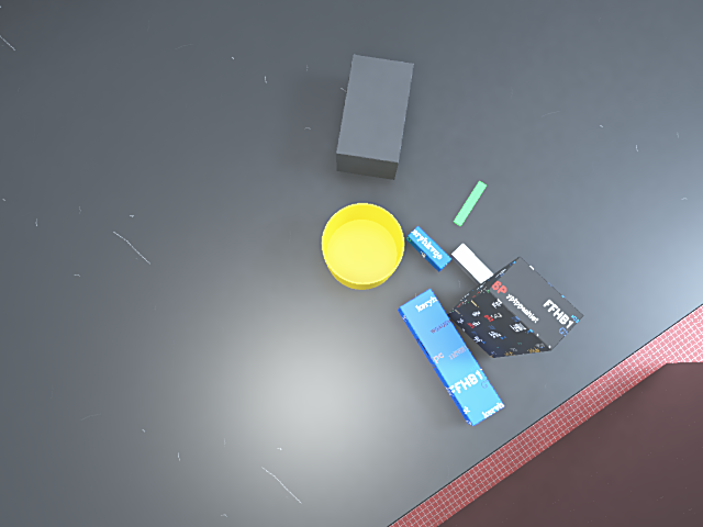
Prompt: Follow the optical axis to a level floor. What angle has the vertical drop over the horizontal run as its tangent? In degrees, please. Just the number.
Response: 81

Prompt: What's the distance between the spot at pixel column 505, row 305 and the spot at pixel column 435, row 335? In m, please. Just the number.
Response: 0.218

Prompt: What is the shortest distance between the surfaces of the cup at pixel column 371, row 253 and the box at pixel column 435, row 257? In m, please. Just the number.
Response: 0.013

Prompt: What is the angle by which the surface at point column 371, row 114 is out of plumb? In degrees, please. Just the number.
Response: 90

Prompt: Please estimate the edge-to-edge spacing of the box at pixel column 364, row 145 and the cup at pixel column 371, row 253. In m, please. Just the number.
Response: 0.056

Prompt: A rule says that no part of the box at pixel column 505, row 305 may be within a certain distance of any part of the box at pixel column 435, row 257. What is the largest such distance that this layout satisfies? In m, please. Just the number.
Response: 0.045

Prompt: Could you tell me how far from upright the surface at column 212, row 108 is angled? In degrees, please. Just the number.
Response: 90

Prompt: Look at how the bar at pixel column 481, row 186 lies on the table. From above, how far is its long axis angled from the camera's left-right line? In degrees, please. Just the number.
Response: 57

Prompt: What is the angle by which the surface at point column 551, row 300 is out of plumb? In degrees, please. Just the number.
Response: 90

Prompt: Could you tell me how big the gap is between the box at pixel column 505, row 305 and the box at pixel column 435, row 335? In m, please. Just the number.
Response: 0.006

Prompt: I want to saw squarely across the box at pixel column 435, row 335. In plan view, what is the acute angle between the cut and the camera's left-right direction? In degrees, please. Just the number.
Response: 33

